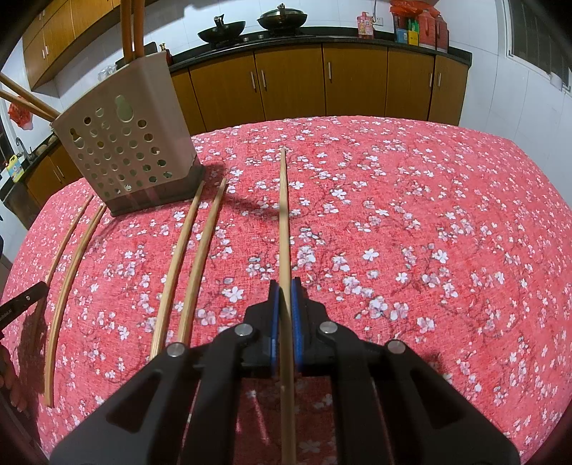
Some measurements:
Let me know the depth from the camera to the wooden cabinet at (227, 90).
Approx. 1.042 meters.

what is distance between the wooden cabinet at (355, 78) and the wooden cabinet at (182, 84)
Approx. 1.022 meters.

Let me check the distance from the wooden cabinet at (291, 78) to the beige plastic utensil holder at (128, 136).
Approx. 1.207 meters.

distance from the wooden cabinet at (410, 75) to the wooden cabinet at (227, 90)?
Approx. 1.166 meters.

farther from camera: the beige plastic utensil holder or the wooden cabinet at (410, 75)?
The wooden cabinet.

